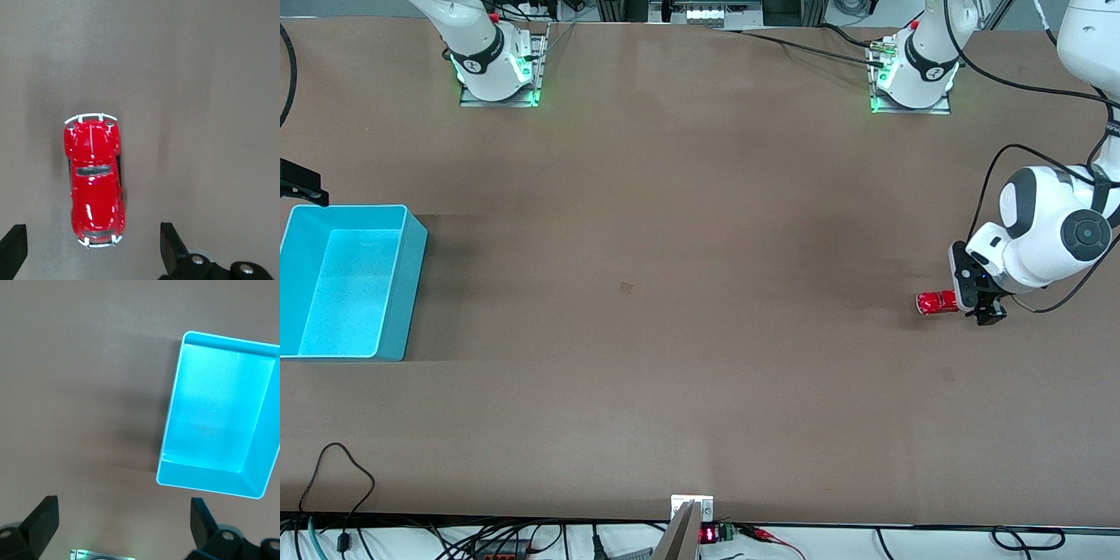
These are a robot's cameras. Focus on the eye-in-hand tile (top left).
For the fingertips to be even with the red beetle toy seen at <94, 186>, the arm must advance 1.0cm.
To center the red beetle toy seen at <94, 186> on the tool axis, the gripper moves 0.1cm left and 2.8cm up.
